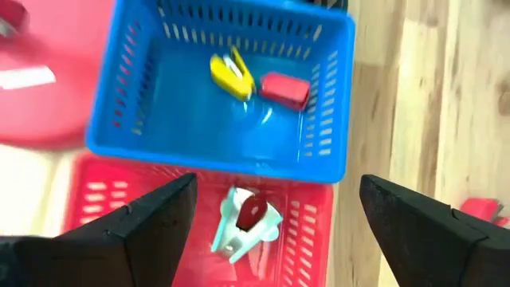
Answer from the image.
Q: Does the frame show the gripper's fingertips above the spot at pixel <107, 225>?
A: yes
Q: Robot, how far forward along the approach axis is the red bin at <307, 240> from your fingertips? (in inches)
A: 1.9 inches
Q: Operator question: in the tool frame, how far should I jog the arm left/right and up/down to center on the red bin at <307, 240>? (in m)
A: right by 0.024 meters, down by 0.066 meters
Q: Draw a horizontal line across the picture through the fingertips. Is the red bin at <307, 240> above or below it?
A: below
